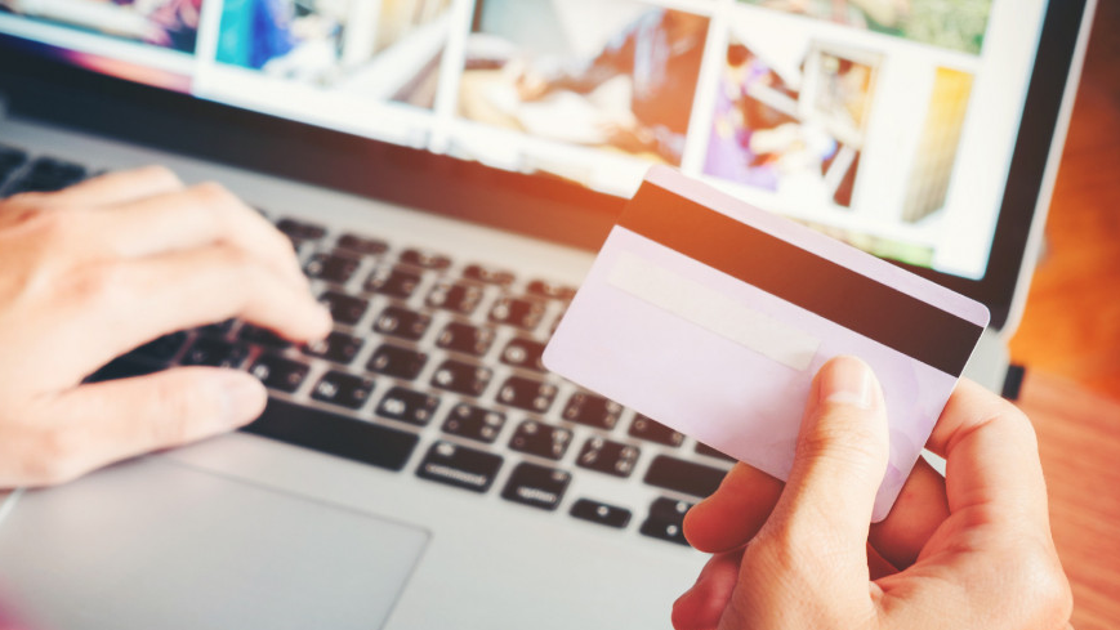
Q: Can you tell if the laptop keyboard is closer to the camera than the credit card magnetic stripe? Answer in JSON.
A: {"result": false}
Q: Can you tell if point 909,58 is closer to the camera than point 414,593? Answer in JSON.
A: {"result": false}
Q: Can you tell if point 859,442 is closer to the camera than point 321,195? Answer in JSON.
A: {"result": true}
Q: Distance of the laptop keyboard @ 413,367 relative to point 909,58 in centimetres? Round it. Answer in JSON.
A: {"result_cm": 17}
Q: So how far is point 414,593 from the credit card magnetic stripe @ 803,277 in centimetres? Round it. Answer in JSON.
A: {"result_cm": 12}
